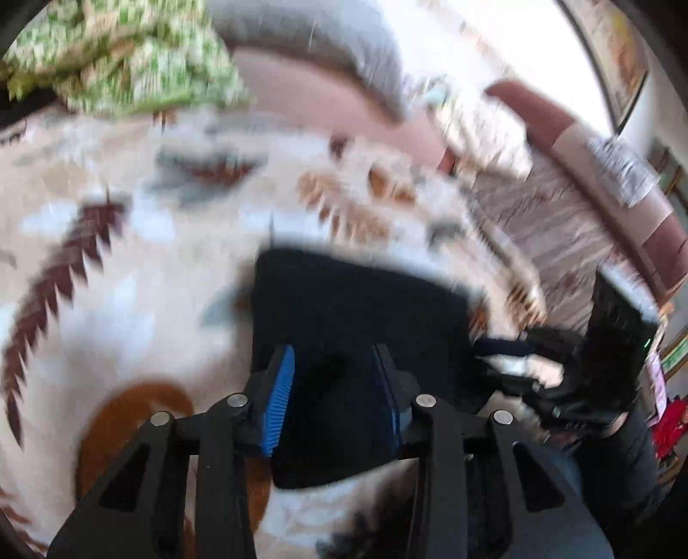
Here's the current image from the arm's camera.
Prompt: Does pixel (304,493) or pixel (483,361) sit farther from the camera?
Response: pixel (483,361)

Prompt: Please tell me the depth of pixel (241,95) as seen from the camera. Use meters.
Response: 0.376

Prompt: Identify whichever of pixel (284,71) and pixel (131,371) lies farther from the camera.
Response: pixel (284,71)

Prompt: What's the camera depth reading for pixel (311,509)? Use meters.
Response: 0.115

